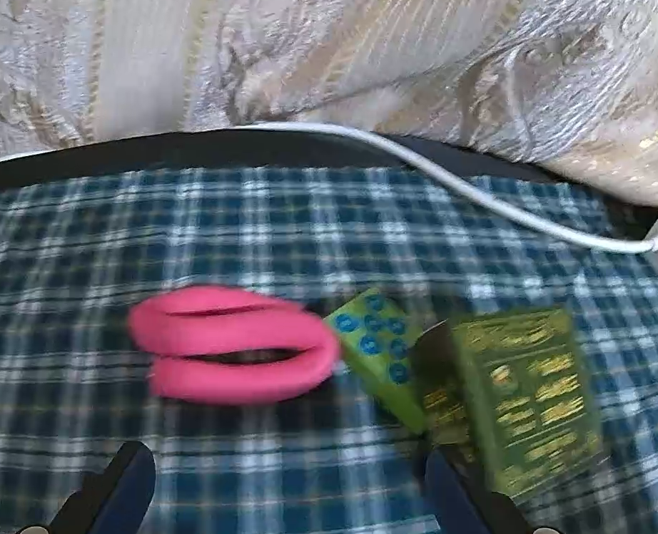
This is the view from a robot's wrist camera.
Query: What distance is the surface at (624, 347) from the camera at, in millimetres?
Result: Roughly 213 mm from the viewpoint.
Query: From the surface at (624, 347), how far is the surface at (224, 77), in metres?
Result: My estimate is 0.29 m.
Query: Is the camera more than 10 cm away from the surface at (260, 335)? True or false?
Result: True.
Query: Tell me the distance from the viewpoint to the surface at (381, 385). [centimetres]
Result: That's 16 cm.
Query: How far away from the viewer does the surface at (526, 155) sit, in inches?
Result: 11 in, roughly.
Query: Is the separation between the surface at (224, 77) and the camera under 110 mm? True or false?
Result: False.
